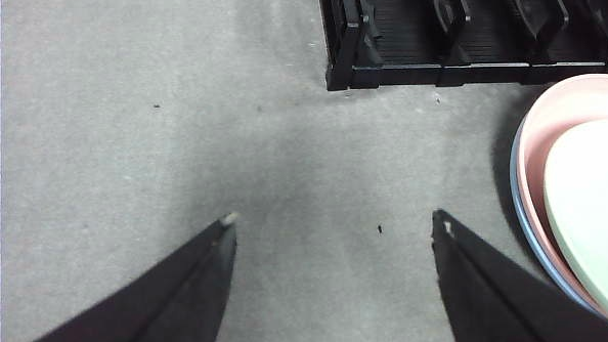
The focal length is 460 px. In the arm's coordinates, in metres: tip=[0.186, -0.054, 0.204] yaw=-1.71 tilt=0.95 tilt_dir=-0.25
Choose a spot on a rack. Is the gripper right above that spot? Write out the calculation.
Rack: at (431, 23)
Going straight down, the gripper lands at: (287, 337)
Offset right in the picture ≈ 0.110 m
Offset up in the picture ≈ 0.252 m
Picture right, in the arm's axes = (cos(yaw), sin(yaw)) = (cos(-1.71), sin(-1.71)) = (-0.139, -0.990)
Picture up, in the arm's axes = (-sin(yaw), cos(yaw)) = (0.990, -0.139)
Move = offset right · picture right + offset up · picture up = 0.110 · (-0.139, -0.990) + 0.252 · (0.990, -0.139) = (0.234, -0.144) m
New position = tip + move = (0.186, -0.054) + (0.234, -0.144) = (0.420, -0.198) m
Distance to move = √(0.234² + (-0.144)²) = 0.275 m
Lined up (within 0.02 m)? 0.275 ≥ 0.02, so no
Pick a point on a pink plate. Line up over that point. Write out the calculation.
Pink plate: at (578, 99)
Going straight down, the gripper lands at: (287, 337)
Offset right in the picture ≈ 0.225 m
Offset up in the picture ≈ 0.177 m
Picture right, in the arm's axes = (cos(yaw), sin(yaw)) = (cos(-1.71), sin(-1.71)) = (-0.139, -0.990)
Picture up, in the arm's axes = (-sin(yaw), cos(yaw)) = (0.990, -0.139)
Move = offset right · picture right + offset up · picture up = 0.225 · (-0.139, -0.990) + 0.177 · (0.990, -0.139) = (0.144, -0.247) m
New position = tip + move = (0.186, -0.054) + (0.144, -0.247) = (0.330, -0.301) m
Distance to move = √(0.144² + (-0.247)²) = 0.286 m
Lined up already (within 0.02 m)? 0.286 ≥ 0.02, so no
